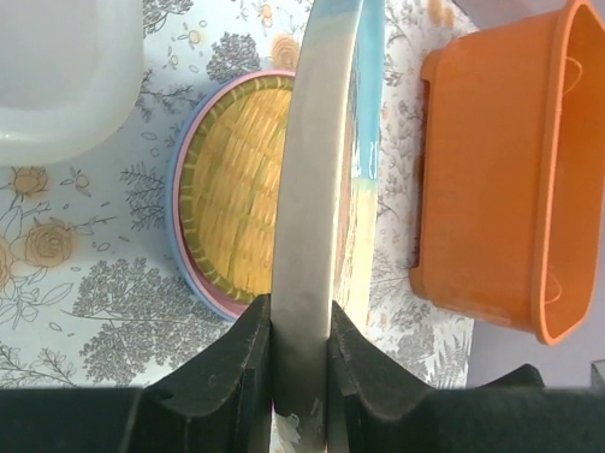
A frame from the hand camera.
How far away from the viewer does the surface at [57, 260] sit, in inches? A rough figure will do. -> It's 11 in away.
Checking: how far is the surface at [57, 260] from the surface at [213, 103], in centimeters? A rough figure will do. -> 14 cm or so.
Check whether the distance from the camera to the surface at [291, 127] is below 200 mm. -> Yep.
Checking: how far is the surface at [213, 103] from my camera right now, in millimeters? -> 319 mm, roughly.
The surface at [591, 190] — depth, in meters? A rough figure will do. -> 0.68 m, roughly.
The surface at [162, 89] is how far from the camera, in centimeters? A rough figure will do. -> Its depth is about 33 cm.
